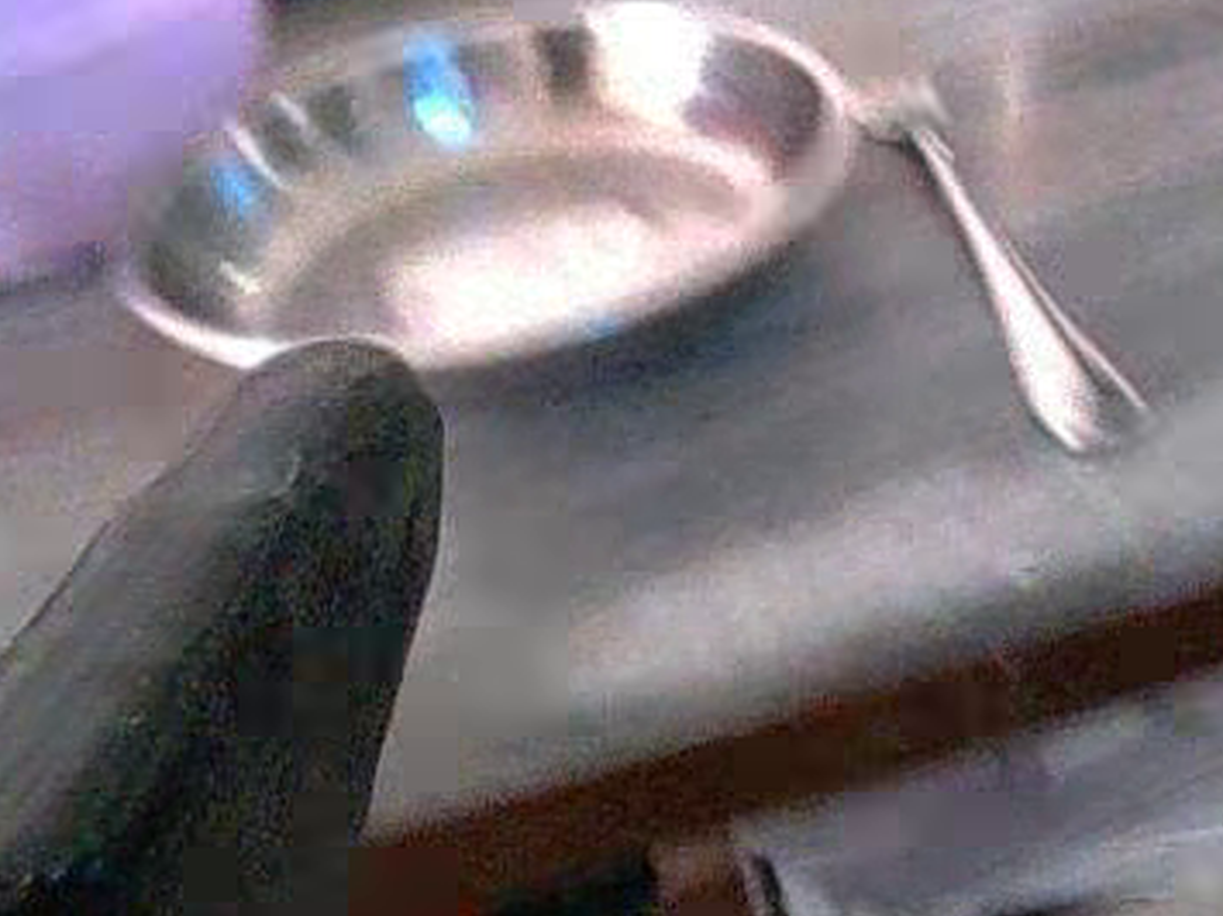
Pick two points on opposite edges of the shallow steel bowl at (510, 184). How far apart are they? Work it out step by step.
True size: about 15.5 cm
Opposite edges: (142, 241), (857, 131)
Size in the image = sqrt((857 - 142)^2 + (241 - 131)^2) = 723 px
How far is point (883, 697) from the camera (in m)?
0.218
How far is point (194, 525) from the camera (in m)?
0.073
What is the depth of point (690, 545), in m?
0.243
